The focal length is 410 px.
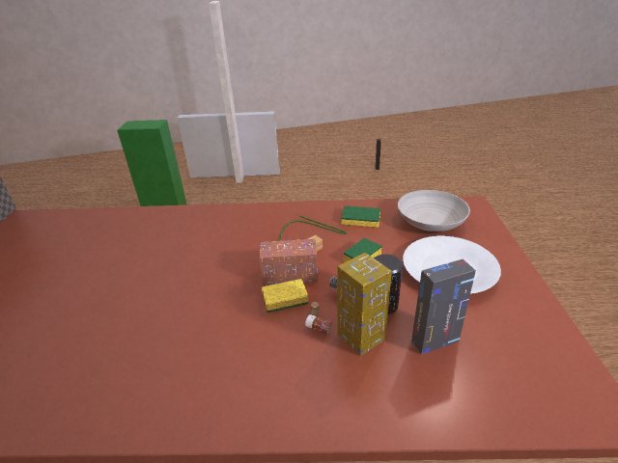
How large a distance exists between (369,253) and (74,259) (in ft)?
2.580

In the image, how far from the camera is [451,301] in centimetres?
75.1

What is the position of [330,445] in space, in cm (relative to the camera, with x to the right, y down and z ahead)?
(3.5, 34.5, 66.7)

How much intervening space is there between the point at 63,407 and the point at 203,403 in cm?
25.3

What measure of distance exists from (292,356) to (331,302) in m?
0.172

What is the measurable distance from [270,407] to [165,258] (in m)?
0.544

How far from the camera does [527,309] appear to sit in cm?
89.8

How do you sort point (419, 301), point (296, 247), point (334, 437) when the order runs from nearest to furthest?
point (334, 437) < point (419, 301) < point (296, 247)

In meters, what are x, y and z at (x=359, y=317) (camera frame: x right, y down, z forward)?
(0.093, 0.159, 0.759)

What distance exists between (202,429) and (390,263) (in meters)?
0.466

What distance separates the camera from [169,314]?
3.040ft

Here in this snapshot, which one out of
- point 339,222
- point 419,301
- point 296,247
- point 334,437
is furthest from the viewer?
point 339,222

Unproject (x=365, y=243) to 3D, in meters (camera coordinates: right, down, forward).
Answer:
(0.146, 0.031, 1.070)

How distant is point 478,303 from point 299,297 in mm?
397

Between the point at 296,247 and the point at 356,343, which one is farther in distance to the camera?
the point at 296,247

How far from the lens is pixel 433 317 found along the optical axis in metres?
0.757

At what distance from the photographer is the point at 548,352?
0.800 metres

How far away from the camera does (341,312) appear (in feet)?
2.656

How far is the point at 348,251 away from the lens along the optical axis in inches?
41.15

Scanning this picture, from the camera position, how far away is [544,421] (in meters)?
0.686

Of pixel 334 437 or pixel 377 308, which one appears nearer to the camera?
pixel 334 437

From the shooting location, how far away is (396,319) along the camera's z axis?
887 mm
